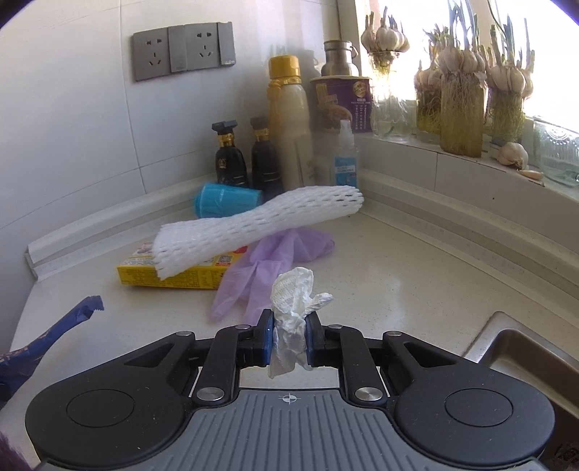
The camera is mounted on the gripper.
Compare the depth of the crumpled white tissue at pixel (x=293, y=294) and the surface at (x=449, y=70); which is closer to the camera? The crumpled white tissue at pixel (x=293, y=294).
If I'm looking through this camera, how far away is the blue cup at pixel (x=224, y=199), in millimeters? 359 mm.
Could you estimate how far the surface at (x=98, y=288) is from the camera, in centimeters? 27.9 cm.
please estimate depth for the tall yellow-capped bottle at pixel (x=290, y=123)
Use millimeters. 387 mm.
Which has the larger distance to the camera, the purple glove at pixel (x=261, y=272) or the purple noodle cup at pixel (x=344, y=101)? The purple noodle cup.
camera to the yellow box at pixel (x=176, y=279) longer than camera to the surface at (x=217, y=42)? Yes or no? No.
